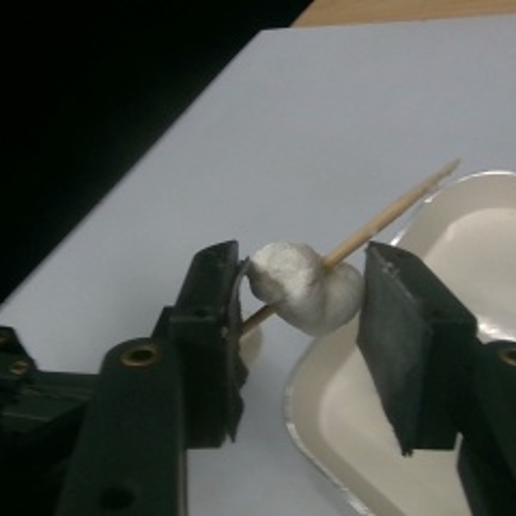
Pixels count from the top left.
(1) If you measured the marshmallow with a tape, what would you get along its longest side (inches)? A rough figure will do. Digits only.
Solution: 1
(2) Determine whether the marshmallow is narrower than 1in.
Solution: yep
(3) What distance is the marshmallow from the camera at (inches)? A rough figure will do. Digits only.
Solution: 4
